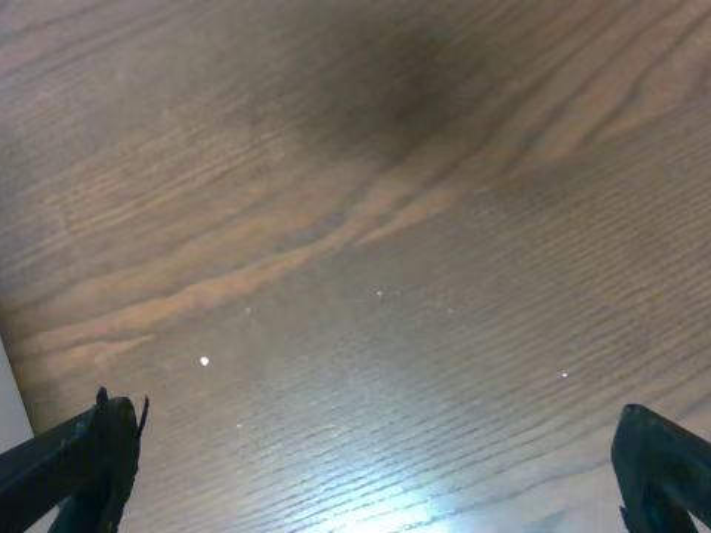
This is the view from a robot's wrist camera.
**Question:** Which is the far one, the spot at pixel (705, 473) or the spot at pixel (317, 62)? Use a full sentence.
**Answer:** Of the spot at pixel (705, 473) and the spot at pixel (317, 62), the camera is farther from the spot at pixel (317, 62).

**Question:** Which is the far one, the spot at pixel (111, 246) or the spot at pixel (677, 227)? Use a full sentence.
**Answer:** Of the spot at pixel (111, 246) and the spot at pixel (677, 227), the camera is farther from the spot at pixel (111, 246).

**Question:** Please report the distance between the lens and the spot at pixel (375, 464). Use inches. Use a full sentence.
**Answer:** The z-distance from the camera to the spot at pixel (375, 464) is 10.9 inches.

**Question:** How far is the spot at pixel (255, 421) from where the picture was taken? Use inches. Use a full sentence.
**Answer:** From where the picture was taken, the spot at pixel (255, 421) is about 11.4 inches away.

